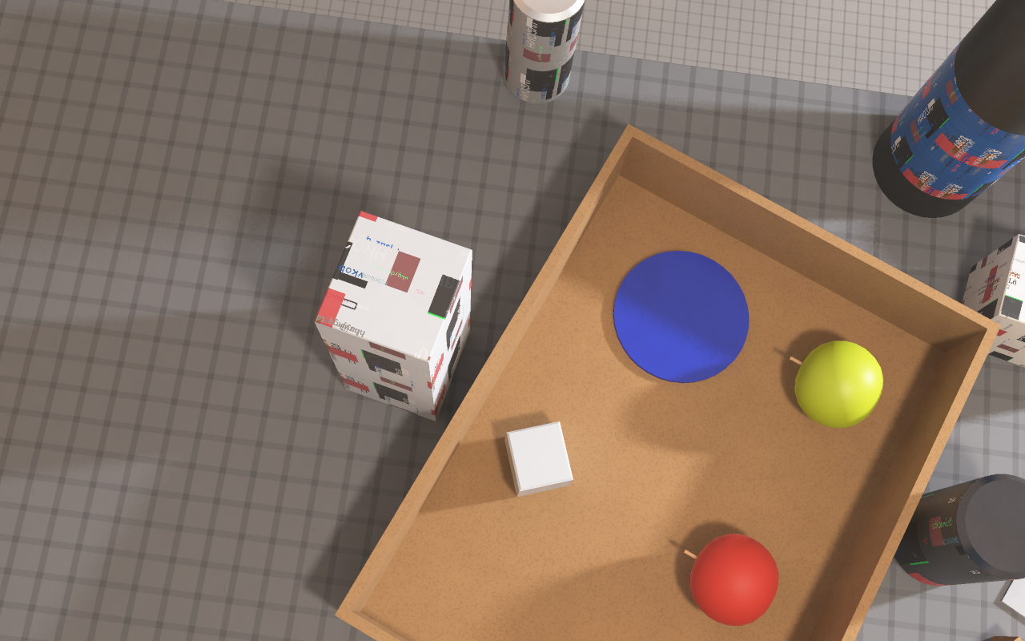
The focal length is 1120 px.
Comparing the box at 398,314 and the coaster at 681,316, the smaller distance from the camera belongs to the box.
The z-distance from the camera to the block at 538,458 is 78 centimeters.
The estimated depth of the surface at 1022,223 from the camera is 89 centimeters.
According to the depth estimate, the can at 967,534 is 70 centimeters from the camera.
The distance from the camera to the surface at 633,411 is 83 centimeters.
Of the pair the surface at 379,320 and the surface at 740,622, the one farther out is the surface at 740,622.
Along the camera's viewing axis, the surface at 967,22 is 182 centimeters out.
